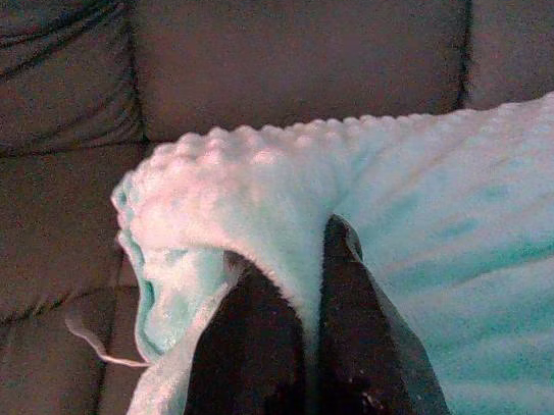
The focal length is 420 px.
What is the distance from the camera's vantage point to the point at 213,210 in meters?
0.08

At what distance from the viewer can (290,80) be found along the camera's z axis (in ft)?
2.11

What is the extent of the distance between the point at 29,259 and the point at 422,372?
53.2 cm

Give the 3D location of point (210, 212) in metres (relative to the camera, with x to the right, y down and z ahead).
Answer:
(-0.013, 0.001, 0.080)

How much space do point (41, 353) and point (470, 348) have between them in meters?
0.44

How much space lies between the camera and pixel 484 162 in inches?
5.57

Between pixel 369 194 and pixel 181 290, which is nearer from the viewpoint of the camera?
pixel 181 290

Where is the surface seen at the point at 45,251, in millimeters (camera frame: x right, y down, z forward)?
(-283, 54, 494)

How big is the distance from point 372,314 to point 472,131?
0.12 m

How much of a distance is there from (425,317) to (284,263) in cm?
4.5

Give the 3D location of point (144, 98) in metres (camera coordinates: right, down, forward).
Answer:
(-0.213, -0.175, 0.657)

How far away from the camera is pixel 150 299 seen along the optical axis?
0.13 metres

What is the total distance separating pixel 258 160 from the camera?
0.10 m

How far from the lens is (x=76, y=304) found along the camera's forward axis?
45.3 centimetres

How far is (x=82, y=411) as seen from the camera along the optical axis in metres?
0.37

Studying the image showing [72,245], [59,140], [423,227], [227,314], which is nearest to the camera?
[227,314]

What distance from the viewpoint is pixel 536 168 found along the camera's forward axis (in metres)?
0.14

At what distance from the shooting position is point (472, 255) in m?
0.11

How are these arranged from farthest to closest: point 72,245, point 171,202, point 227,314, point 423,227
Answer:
point 72,245 → point 423,227 → point 171,202 → point 227,314

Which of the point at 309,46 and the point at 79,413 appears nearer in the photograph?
the point at 79,413

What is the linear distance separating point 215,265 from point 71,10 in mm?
641

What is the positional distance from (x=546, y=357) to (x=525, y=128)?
0.11 metres

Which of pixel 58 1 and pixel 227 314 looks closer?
pixel 227 314
